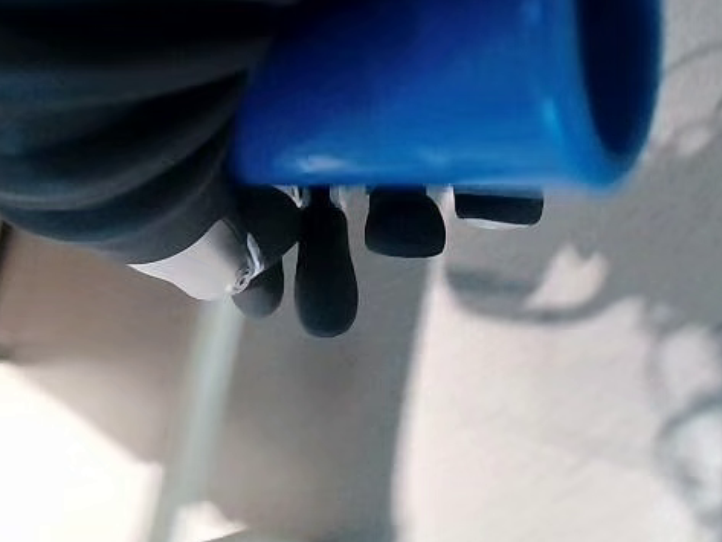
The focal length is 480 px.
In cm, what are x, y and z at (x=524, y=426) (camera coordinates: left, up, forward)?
(-14.3, -13.7, 43.0)

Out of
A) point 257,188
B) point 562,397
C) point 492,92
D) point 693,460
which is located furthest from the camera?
point 562,397

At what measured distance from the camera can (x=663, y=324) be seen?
397 millimetres

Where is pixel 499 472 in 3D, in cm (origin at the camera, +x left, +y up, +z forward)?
(-12.3, -17.9, 43.2)

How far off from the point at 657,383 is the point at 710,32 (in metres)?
0.29

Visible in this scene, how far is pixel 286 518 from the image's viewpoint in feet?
1.78

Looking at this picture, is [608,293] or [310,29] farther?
[608,293]

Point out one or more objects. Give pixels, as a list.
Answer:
- blue handle (449,57)

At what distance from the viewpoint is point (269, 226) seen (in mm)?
117

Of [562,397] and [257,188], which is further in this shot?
[562,397]

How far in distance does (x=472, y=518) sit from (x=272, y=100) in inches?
17.71

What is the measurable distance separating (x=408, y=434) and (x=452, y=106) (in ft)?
1.52

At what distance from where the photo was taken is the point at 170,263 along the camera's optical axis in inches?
3.93

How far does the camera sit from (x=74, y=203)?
0.212 ft

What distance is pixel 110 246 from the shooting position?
8.0 cm

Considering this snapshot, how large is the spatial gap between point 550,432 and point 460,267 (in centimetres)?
17.2

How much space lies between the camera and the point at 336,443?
1.738ft

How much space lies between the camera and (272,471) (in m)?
0.57
